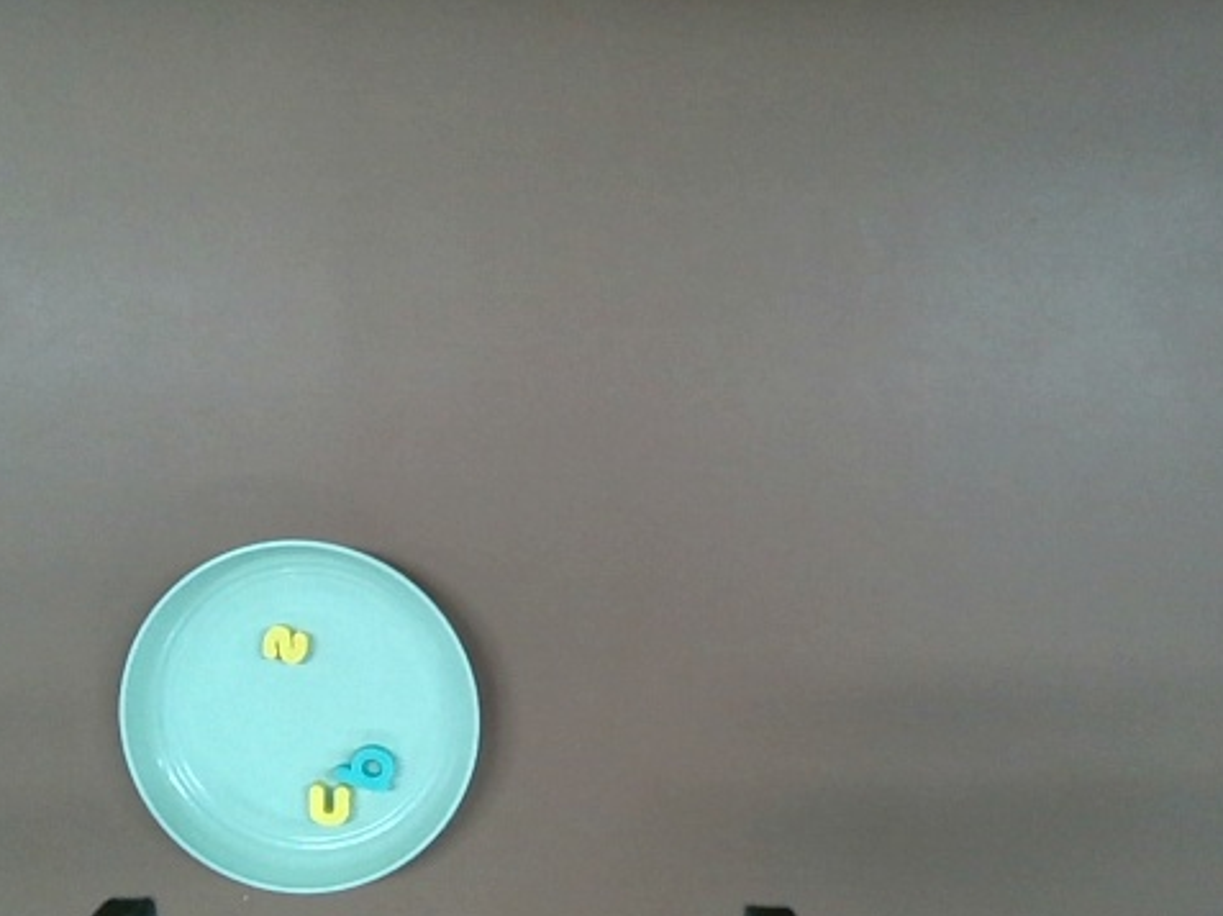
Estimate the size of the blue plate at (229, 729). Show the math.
Physical span ≈ 19.8 cm
Edge pixels: (121, 717), (478, 717)
Span in the image = 478 - 121 = 357 px
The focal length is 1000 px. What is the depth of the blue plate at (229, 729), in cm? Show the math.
Depth = focal length * physical span / span in the image = 1000 * 19.8 / 357 = 55.5 cm
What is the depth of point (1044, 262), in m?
0.538
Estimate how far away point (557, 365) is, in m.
0.547
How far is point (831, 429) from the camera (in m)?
0.549
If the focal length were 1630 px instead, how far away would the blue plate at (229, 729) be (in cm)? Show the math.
Depth = focal length * physical span / span in the image = 1630 * 19.8 / 357 = 90.4 cm
